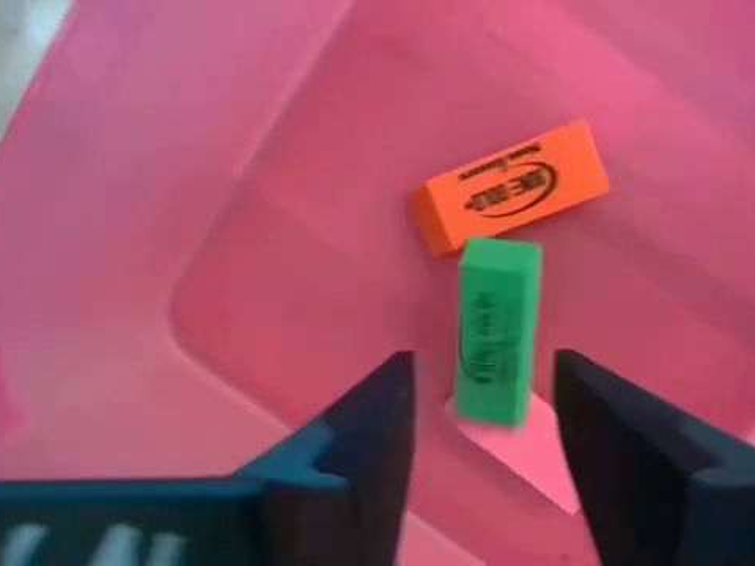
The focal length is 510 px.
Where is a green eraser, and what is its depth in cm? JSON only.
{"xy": [500, 264], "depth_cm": 12.6}
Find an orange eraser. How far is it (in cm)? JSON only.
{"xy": [543, 175], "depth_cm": 13.4}
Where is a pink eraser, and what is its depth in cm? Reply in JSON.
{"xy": [524, 447], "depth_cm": 14.8}
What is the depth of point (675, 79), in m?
0.137
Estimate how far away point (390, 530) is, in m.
0.080
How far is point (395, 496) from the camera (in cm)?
8.1
